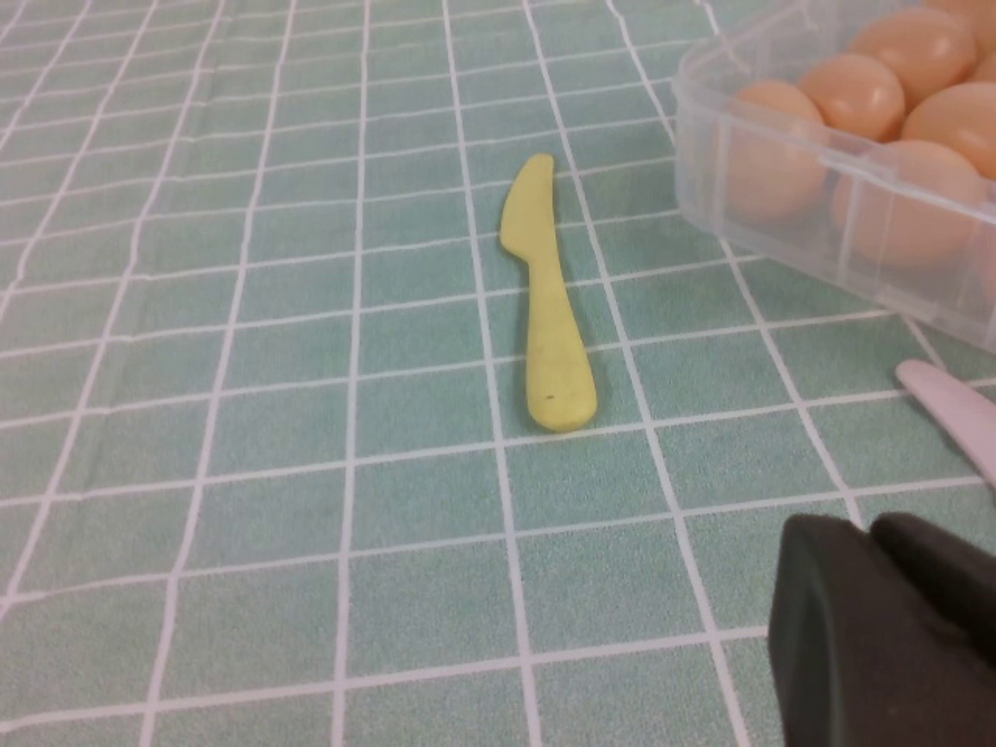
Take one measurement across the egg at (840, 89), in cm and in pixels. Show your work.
Physical size: about 3.9 cm
Edges: (804, 77), (904, 110)
Size in the image = sqrt((904 - 804)^2 + (110 - 77)^2) = 105 px
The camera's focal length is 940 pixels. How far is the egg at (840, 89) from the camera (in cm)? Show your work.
Depth = focal length * physical size / size in the image = 940 * 3.9 / 105 = 34.9 cm
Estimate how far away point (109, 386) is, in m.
0.356
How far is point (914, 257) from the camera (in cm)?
30.5
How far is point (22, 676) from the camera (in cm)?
26.3
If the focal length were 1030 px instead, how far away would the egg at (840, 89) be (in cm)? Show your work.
Depth = focal length * physical size / size in the image = 1030 * 3.9 / 105 = 38.3 cm
